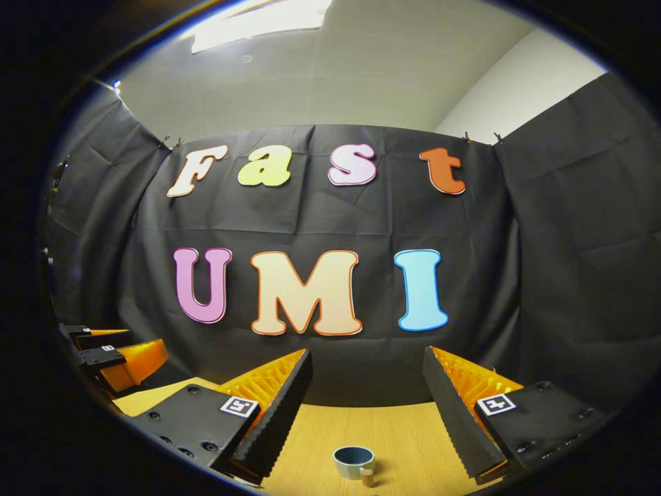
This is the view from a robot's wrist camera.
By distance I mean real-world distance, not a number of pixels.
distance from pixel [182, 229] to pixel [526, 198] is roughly 158.6 cm
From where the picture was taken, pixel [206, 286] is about 70.2 cm away.
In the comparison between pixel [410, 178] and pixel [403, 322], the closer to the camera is pixel [403, 322].
